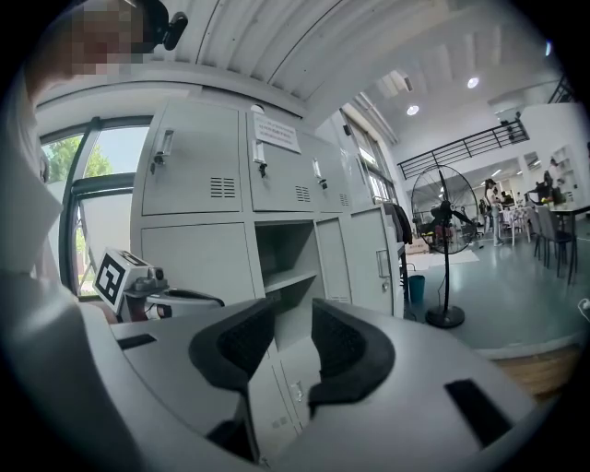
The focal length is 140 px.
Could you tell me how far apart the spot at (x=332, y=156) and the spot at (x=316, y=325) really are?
Looks like 0.842 m.
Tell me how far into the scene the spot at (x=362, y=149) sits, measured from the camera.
Roughly 3.236 m from the viewpoint.
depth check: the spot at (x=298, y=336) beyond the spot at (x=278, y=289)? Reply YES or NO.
NO
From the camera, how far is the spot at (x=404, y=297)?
Roughly 1.506 m.
